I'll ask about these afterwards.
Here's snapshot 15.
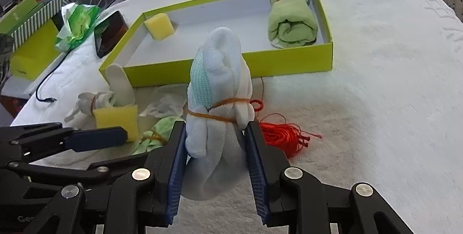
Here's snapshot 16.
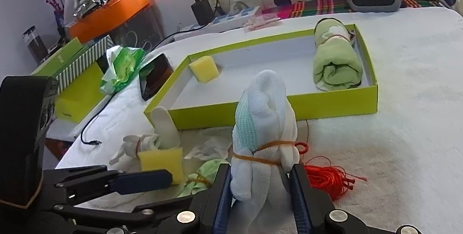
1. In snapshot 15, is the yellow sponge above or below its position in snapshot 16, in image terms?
above
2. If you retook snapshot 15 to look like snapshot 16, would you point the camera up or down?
up
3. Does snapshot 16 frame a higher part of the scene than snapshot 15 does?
yes
